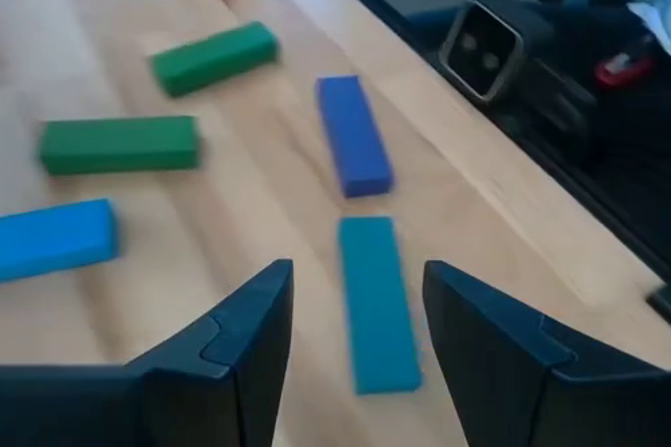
how much do we shift the wrist sideways to center the fingers on the teal block near 375,299
Answer in meters. Answer: Approximately 0.012 meters to the right.
What is the depth gap between the gripper fingertips and the teal block near 375,299, along the approach direction only? Answer in meters. Answer: 0.054 meters forward.
In this camera frame, is the teal block near 375,299 above or below where the gripper is pointing, i.e. should it move up or down? Answer: Shift down.
